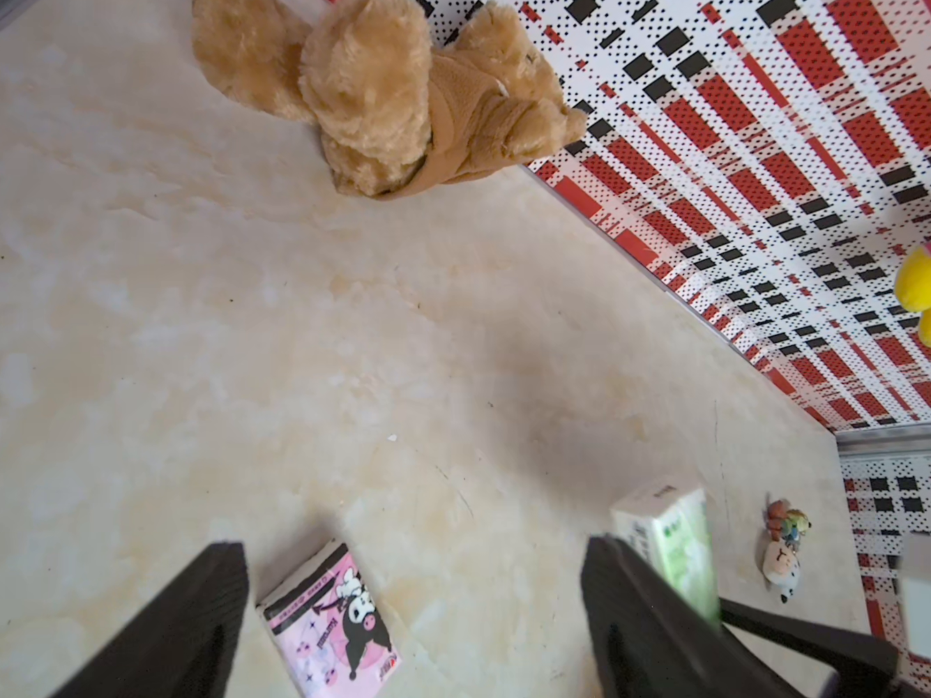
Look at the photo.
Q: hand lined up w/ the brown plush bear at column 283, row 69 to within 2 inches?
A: No
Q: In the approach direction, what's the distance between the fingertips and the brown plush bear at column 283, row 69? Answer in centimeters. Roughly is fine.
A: 26
